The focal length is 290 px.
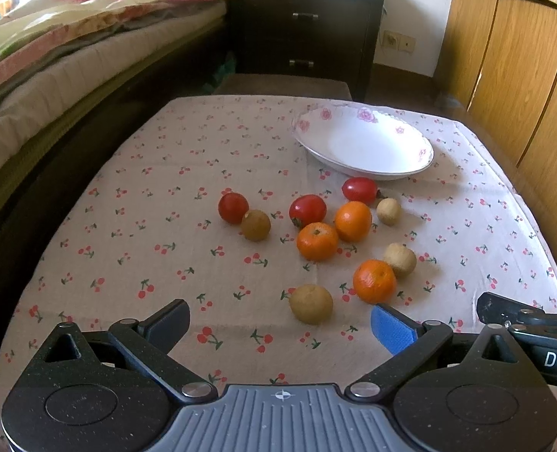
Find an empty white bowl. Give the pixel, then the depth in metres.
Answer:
(364, 143), 0.371 metres

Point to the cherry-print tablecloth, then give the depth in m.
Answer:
[130,210], 0.266 m

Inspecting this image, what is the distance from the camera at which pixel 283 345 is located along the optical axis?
18.7 centimetres

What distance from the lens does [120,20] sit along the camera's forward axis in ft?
1.135

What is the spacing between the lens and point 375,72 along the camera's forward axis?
4.191ft

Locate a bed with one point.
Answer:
[54, 57]

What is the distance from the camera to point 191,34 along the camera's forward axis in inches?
23.61

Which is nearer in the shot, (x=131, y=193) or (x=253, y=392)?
(x=253, y=392)

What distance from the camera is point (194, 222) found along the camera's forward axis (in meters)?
0.261

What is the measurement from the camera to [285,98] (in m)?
0.479

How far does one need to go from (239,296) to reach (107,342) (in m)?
0.137

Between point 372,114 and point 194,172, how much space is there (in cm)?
27.5

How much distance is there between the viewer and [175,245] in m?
0.241

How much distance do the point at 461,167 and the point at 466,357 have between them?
39.0 cm

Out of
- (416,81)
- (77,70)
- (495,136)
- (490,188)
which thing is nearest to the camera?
(77,70)

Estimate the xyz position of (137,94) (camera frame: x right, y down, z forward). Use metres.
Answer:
(-0.239, -0.226, 0.410)

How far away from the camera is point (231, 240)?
25.0 cm

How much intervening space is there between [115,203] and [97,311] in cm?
12.9

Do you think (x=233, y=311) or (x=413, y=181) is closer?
(x=233, y=311)

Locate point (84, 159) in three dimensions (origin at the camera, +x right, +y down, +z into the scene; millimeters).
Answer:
(-248, -88, 299)
